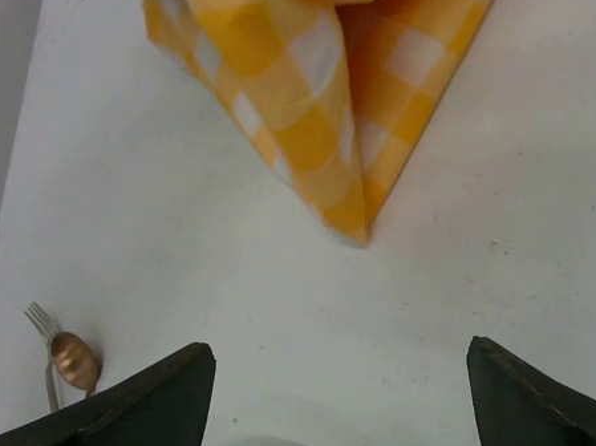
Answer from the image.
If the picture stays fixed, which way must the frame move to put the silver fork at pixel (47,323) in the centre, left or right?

Left

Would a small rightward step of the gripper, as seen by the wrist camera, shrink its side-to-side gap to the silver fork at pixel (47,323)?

No

